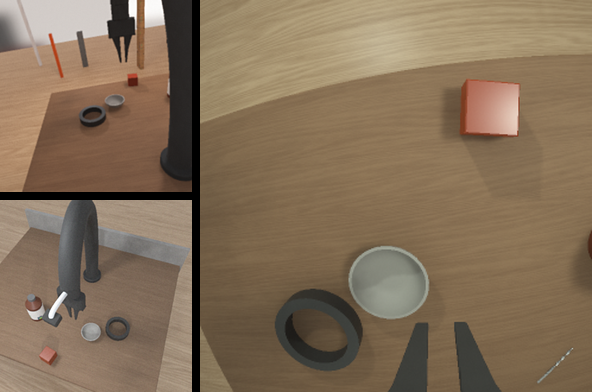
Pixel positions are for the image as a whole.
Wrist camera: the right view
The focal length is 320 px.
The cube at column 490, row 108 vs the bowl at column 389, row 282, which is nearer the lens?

The cube

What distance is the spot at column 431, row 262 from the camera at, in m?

About 0.327 metres

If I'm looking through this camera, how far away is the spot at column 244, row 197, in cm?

About 33.6 centimetres

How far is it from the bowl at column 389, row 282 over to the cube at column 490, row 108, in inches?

About 7.9 inches

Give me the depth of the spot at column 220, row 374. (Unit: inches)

About 46.7 inches

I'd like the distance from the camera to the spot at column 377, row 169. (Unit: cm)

About 31.5 centimetres

